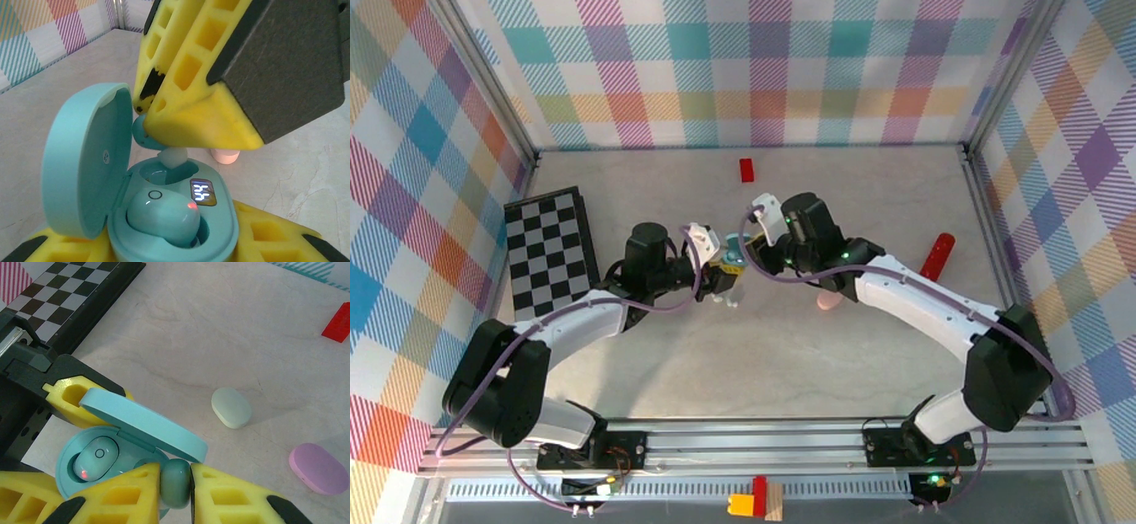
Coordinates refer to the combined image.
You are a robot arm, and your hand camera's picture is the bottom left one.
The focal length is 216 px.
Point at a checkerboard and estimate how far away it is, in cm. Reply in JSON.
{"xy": [71, 295], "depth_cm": 42.3}
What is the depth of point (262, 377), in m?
0.325
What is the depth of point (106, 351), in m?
0.395
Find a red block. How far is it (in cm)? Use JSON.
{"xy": [336, 323], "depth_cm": 33.1}
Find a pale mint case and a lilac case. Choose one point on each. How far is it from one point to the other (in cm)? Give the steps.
Pale mint case: pixel (231, 407), depth ≈ 28.3 cm
Lilac case: pixel (319, 468), depth ≈ 23.5 cm
Difference across the image ≈ 10.6 cm
Depth difference = 28.3 − 23.5 = 4.8 cm
Total distance = √(difference across the image² + depth difference²) = √(10.6² + 4.8²) = 11.6 cm
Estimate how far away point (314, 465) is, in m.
0.237
